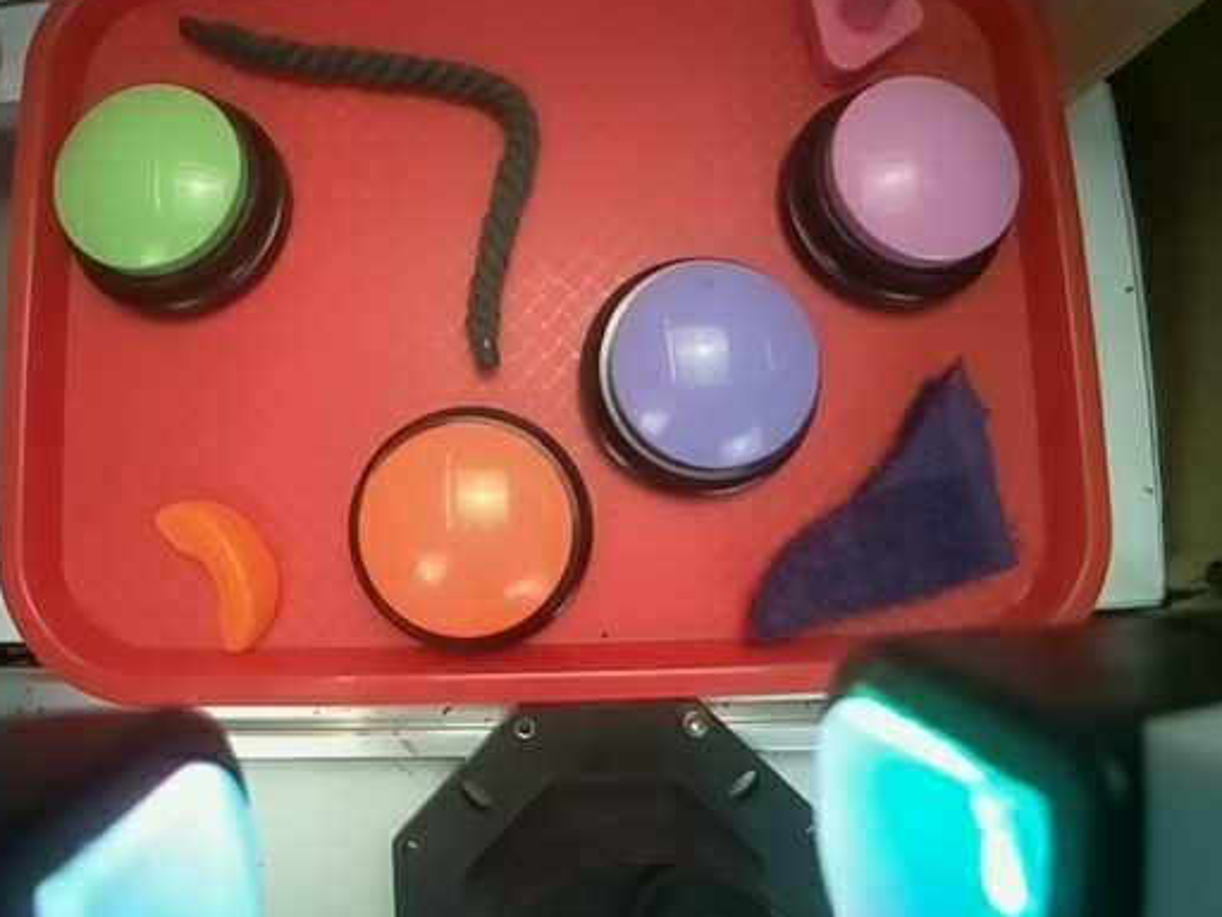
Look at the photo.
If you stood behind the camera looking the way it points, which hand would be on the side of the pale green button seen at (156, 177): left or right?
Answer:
left
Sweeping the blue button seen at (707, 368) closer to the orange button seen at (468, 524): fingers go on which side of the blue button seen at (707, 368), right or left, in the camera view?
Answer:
right
